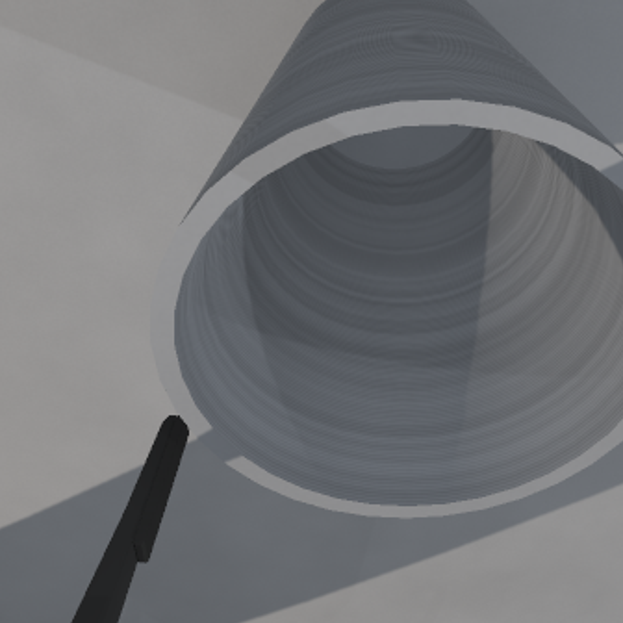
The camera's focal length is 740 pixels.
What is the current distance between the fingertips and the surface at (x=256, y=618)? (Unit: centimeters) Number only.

23.3

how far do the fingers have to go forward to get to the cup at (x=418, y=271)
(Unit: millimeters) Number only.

44

